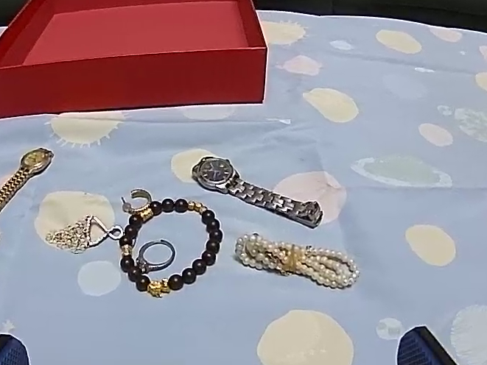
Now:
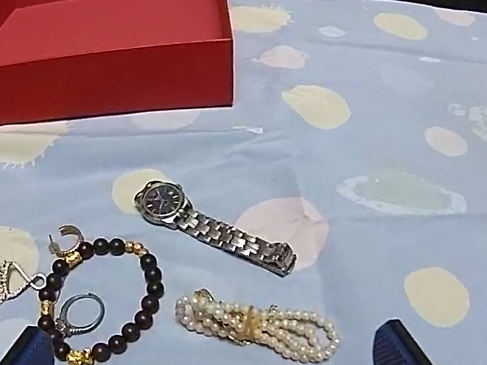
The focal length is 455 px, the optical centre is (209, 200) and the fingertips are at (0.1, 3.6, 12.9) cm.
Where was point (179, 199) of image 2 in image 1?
[229, 170]
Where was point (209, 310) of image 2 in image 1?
[262, 246]
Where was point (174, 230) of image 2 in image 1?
[226, 194]
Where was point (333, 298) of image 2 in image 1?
[352, 243]
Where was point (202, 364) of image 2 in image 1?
[256, 289]
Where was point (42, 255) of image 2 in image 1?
[116, 213]
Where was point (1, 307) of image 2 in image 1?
[85, 253]
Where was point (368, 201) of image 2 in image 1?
[375, 176]
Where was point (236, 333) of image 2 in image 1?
[282, 264]
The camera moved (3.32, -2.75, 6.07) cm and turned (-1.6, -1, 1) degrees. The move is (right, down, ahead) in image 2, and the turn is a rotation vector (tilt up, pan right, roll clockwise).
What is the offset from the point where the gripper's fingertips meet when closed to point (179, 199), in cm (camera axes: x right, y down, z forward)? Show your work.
Match in image 1: (229, 170)
Lens distortion: small
Corrected for the turn = (229, 170) rotated by (1.6, 1, -1) degrees = (236, 157)
Disparity in x = 236 - 179 = 57 px
Pixels from centre = 236 - 209 = 27 px
Depth = (focal length * move right - pixels from centre * move ahead) / disparity = (455 * 3.32 - 27 * 6.07) / 57 = (1510.6 - 163.89) / 57 = 1346.71 / 57 = 23.6 cm
Right of the camera = (x - centre x) * depth / focal length = (179 - 209) * 23.6 / 455 = -1.6 cm
Down from the camera = (y - centre y) * depth / focal length = (199 - 200) * 23.6 / 455 = -0.1 cm
From the fingertips = (right, down, depth) - fingertips = (-1.6, -0.1, 23.6) - (0.1, 3.6, 12.9) = (-1.7, -3.7, 10.7) cm
Would the fingertips close on that exact spot? no
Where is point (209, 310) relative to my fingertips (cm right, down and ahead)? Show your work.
Match in image 1: (262, 246)
Lens distortion: small
Corrected for the turn = (262, 246) rotated by (1.6, 1, -1) degrees = (271, 232)
Disparity in y = 232 - 310 = -78 px
Pixels from centre = 232 - 200 = 32 px
Depth = (focal length * move down - pixels from centre * move ahead) / disparity = (455 * (-2.75) - 32 * 6.07) / (-78) = (-1251.25 - 194.24) / (-78) = -1445.49 / (-78) = 18.5 cm
Right of the camera = (x - centre x) * depth / focal length = (209 - 209) * 18.5 / 455 = 0.0 cm
Down from the camera = (y - centre y) * depth / focal length = (310 - 200) * 18.5 / 455 = 4.5 cm
From the fingertips = (right, down, depth) - fingertips = (0.0, 4.5, 18.5) - (0.1, 3.6, 12.9) = (-0.1, 0.9, 5.6) cm
Would the fingertips close on that exact spot? no
